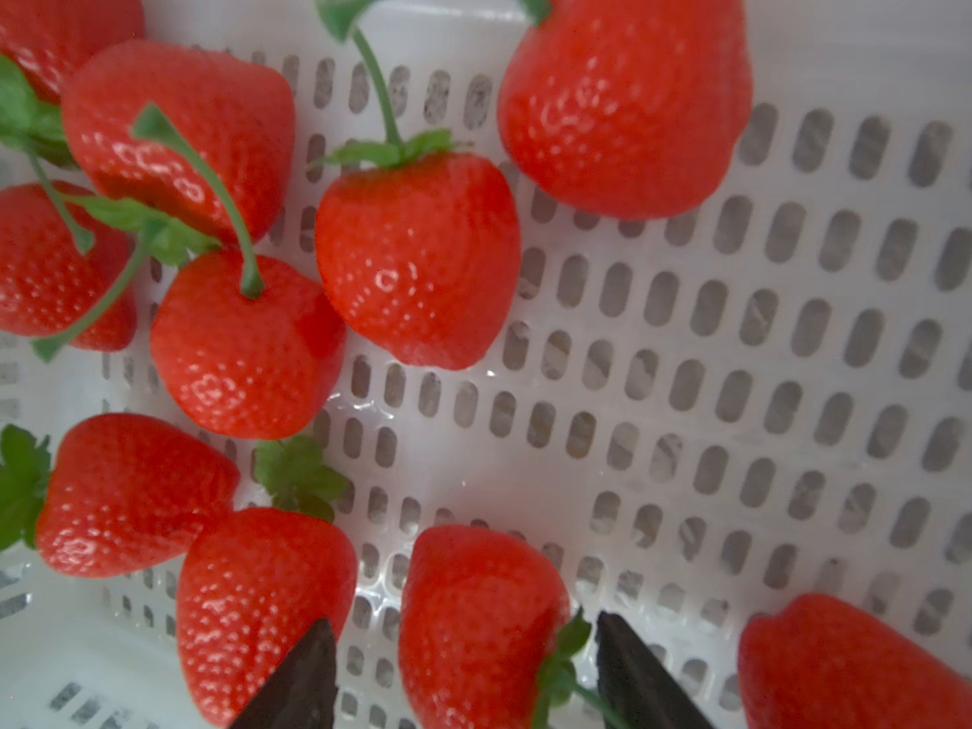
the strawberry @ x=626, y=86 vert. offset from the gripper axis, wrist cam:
Up by 9.6 centimetres
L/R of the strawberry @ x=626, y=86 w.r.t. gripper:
Right
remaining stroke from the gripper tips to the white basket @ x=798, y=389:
2.2 centimetres
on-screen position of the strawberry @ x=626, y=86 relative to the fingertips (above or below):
Above
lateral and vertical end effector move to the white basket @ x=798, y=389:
Right by 6.8 centimetres, then up by 4.6 centimetres
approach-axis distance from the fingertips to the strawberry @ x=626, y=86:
1.3 centimetres
